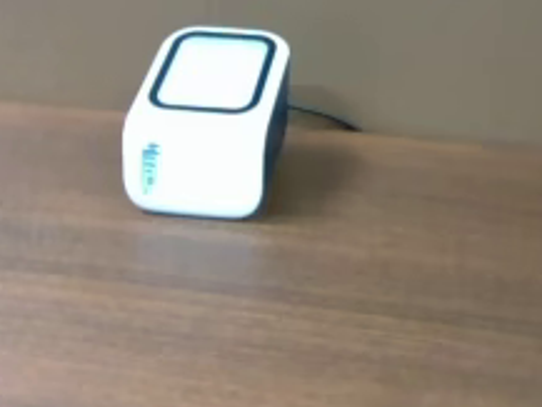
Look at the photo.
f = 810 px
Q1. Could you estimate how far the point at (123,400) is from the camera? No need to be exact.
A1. roughly 38 centimeters

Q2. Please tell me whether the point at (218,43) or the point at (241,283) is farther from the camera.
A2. the point at (218,43)

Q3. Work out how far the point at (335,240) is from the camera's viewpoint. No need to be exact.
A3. roughly 49 centimeters

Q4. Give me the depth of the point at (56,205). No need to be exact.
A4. roughly 54 centimeters

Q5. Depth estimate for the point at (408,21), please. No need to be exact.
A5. roughly 59 centimeters

